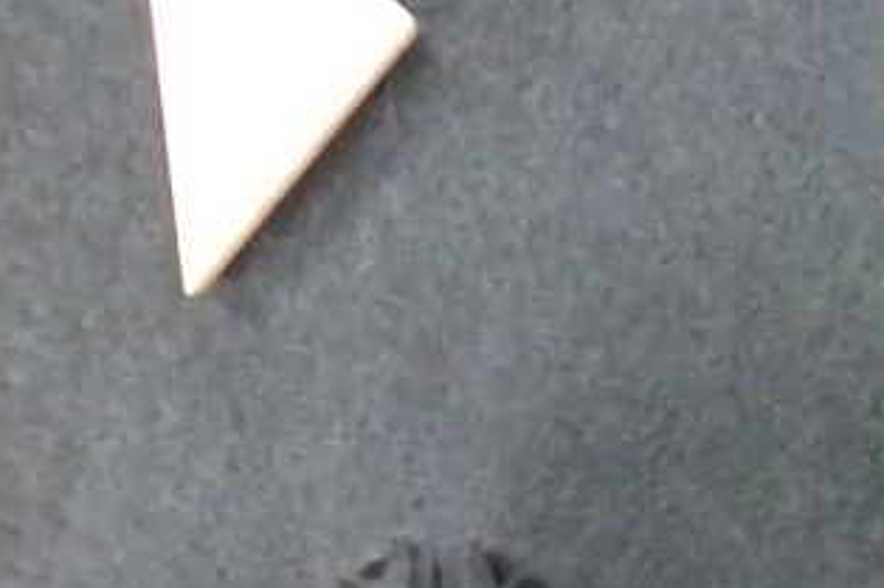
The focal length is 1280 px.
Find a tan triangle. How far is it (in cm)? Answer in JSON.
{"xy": [251, 12], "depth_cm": 12.1}
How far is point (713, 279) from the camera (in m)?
0.134
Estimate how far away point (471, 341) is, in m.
0.134
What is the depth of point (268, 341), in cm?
13.4
